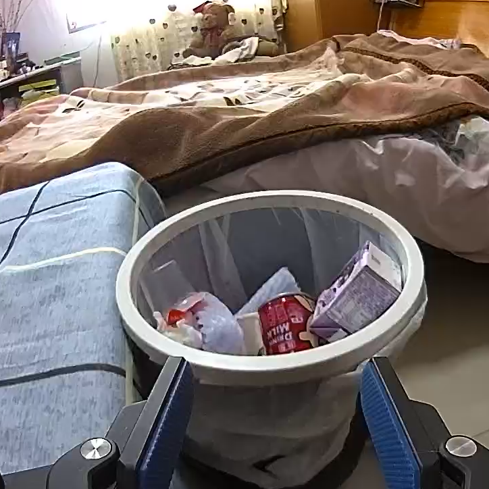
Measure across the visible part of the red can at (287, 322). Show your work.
Physical size ≈ 3.9 cm
Opposite edges: (261, 328), (309, 319)
Size in pixels = sqrt((309 - 261)^2 + (328 - 319)^2) = 49 px
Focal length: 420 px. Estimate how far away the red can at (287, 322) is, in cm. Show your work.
Distance = focal length * physical size / size in pixels = 420 * 3.9 / 49 = 33.4 cm
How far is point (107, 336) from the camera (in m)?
0.267
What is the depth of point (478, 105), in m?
0.786
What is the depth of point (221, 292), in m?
0.430
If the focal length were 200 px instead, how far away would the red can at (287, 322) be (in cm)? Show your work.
Distance = focal length * physical size / size in pixels = 200 * 3.9 / 49 = 15.9 cm
